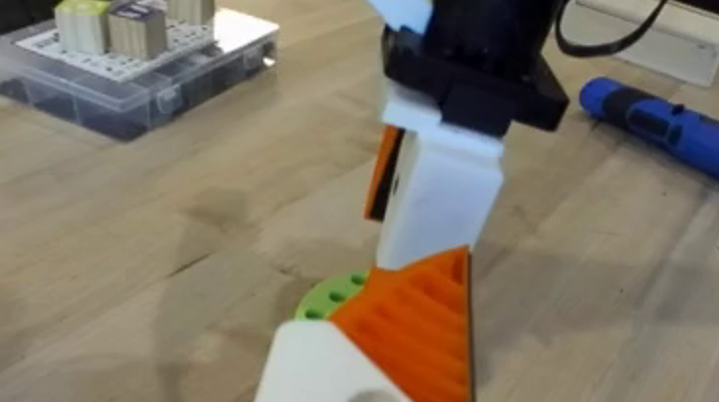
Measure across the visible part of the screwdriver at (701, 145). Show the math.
Actual span ≈ 4.1 cm
Opposite edges: (692, 165), (713, 120)
Apparent span = √((713 - 692)² + (165 - 120)²) = 50 px
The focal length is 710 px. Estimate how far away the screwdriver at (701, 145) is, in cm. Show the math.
Distance = focal length · actual span / apparent span = 710 · 4.1 / 50 = 58.2 cm
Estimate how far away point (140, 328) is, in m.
0.37
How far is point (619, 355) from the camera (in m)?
0.41
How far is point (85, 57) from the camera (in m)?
0.52
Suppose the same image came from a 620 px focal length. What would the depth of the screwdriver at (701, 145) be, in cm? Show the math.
Distance = focal length · actual span / apparent span = 620 · 4.1 / 50 = 50.8 cm
